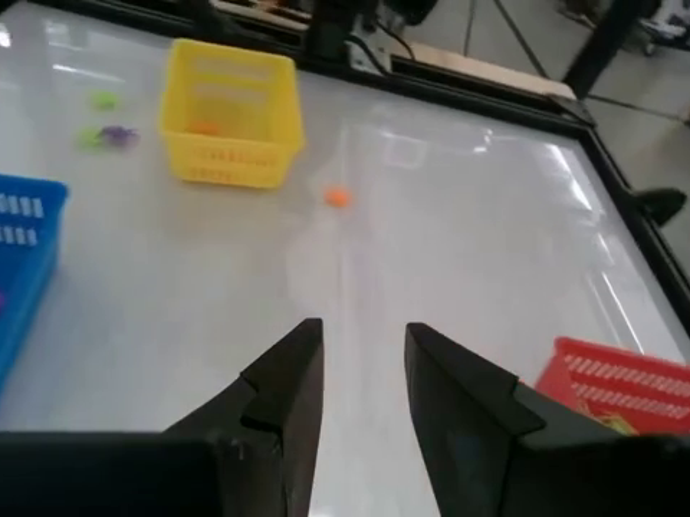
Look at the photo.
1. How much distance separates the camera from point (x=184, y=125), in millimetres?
436 mm
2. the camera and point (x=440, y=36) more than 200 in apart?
nope
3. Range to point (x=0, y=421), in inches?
9.3 in
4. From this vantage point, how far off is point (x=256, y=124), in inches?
18.7 in
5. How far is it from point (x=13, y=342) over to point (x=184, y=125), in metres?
0.258 m
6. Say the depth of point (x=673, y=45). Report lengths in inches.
148.9 in
